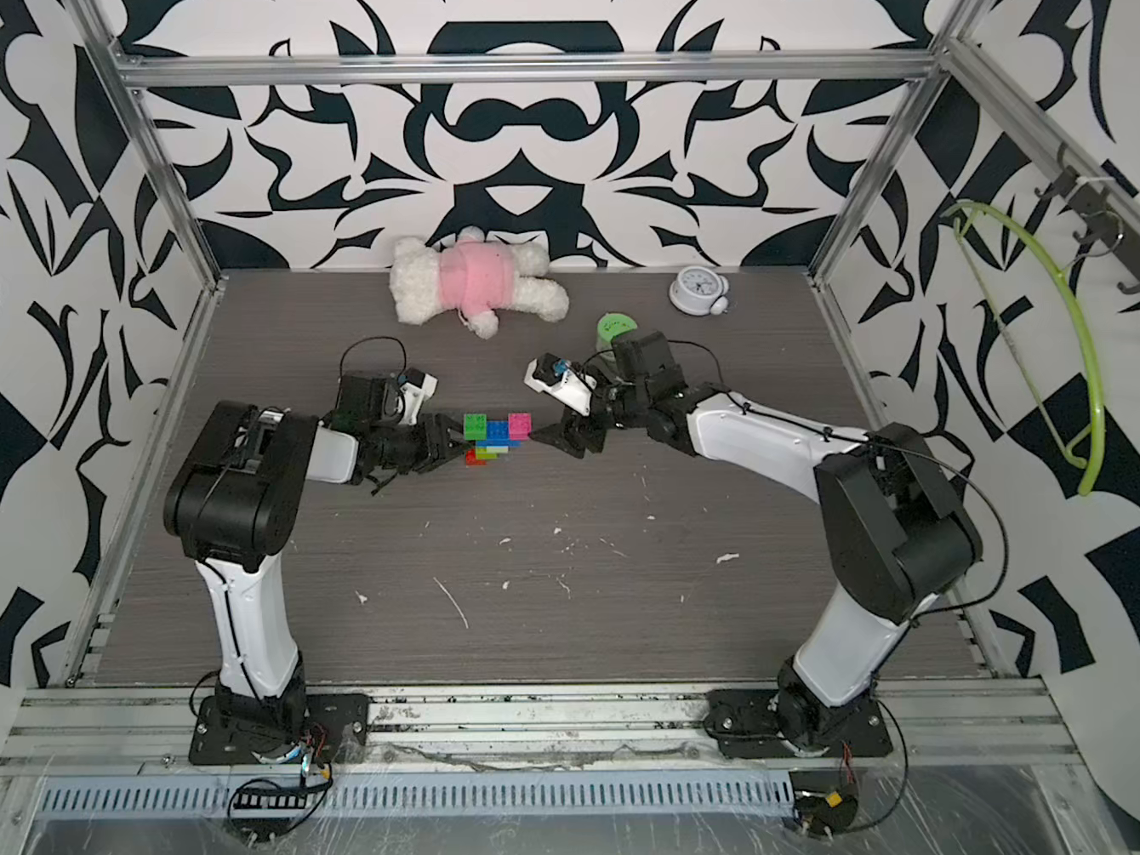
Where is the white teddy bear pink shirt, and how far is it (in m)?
(475, 276), 1.095 m
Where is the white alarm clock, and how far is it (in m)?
(698, 289), 1.160 m
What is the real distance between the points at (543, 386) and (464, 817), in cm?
48.4
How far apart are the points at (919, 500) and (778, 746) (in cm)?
39.9
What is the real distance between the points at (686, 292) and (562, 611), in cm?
59.1
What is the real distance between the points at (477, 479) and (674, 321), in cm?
48.4
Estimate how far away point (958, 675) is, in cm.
79.7
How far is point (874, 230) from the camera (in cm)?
113.1
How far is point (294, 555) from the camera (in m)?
0.89
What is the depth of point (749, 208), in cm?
118.2
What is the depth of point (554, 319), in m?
1.15
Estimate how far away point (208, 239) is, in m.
1.22
